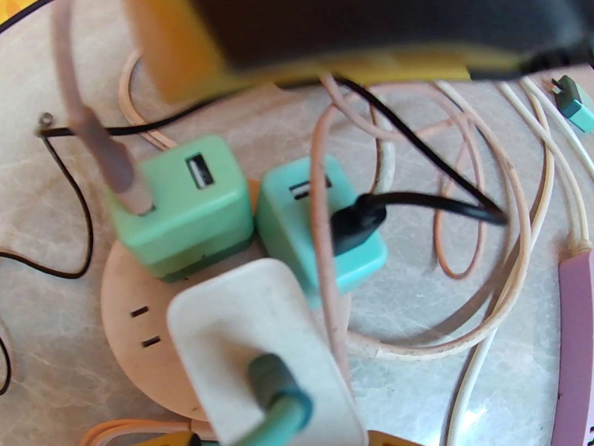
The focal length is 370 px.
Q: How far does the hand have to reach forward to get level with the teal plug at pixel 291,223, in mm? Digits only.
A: 33
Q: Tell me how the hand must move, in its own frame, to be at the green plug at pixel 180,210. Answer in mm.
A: 17 to the left / 51 up / 31 forward
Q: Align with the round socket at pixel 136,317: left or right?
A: left
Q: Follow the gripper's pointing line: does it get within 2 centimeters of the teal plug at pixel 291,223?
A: no
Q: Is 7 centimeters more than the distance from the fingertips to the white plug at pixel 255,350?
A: yes
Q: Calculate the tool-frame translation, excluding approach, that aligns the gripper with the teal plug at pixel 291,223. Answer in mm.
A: 14 to the right / 46 up
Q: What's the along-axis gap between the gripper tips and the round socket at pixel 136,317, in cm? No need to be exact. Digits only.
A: 5
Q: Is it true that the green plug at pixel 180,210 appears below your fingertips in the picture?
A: no
